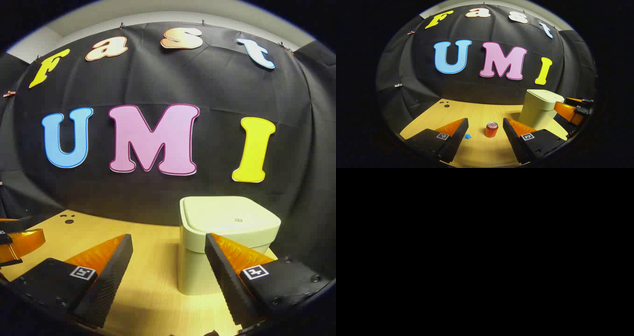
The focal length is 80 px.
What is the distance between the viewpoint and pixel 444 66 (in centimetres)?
52.4

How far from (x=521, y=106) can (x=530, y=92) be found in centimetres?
43.0

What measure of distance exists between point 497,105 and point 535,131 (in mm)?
642

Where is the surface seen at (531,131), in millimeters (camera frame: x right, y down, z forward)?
(71, 79, 75)

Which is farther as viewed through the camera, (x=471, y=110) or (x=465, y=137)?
(x=471, y=110)

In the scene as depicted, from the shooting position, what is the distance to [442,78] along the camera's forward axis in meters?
0.57

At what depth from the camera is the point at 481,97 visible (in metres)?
0.65

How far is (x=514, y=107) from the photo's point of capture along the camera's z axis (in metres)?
0.68

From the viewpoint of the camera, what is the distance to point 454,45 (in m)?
0.47

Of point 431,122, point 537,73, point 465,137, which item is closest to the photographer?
point 465,137

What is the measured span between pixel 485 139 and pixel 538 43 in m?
0.92

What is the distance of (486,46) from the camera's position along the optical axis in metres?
0.48

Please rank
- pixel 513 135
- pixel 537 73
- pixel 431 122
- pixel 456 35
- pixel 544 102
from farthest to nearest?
pixel 537 73
pixel 456 35
pixel 431 122
pixel 544 102
pixel 513 135

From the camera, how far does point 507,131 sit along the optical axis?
109 mm

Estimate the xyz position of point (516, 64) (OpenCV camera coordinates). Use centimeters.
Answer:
(24.9, -19.3, 53.4)

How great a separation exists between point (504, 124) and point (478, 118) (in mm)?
419

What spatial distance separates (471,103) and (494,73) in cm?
38.5

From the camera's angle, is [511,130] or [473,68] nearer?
[511,130]

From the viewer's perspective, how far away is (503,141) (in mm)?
293

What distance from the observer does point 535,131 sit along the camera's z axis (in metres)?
0.07

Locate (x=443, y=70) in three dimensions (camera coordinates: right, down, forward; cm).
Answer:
(-34.7, -15.0, 53.4)

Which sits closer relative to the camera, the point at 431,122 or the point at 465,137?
the point at 465,137

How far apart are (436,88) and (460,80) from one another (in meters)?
0.28
